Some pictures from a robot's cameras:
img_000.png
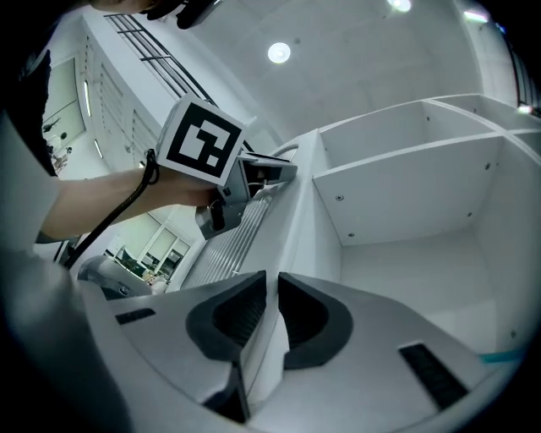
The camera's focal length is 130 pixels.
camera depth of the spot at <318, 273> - 15.8 cm
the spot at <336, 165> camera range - 45.0 cm
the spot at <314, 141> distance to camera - 30.6 cm
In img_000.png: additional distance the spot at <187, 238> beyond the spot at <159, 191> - 525.1 cm
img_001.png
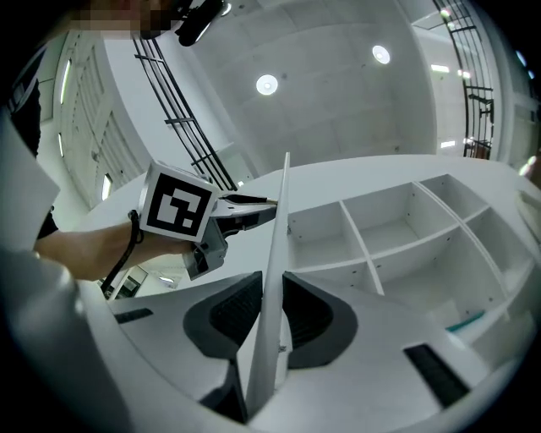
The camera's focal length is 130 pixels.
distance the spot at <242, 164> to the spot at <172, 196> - 486.7 cm
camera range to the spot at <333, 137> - 375.1 cm
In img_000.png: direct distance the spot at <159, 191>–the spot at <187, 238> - 667.0 cm
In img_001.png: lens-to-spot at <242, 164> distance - 449.9 cm
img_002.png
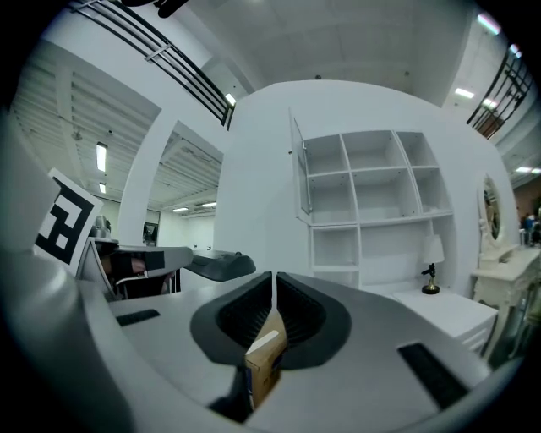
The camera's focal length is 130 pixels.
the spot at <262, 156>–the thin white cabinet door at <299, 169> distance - 89.8 cm
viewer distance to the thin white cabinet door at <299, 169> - 54.3 cm
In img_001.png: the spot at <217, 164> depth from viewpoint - 231.0 cm
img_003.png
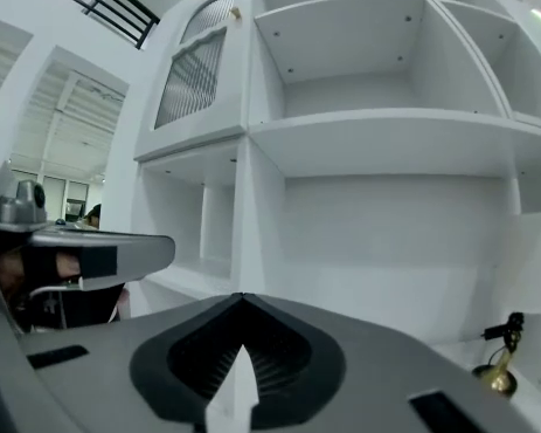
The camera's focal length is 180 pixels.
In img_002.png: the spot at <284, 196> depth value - 110.8 cm
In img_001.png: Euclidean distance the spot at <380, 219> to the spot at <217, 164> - 260.5 cm
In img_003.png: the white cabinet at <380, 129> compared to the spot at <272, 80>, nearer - The white cabinet at <380, 129>
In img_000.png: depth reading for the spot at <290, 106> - 344.2 cm
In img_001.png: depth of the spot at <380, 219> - 56.5 cm
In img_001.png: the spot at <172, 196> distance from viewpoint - 9.8 cm
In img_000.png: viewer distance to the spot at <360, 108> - 273.4 cm
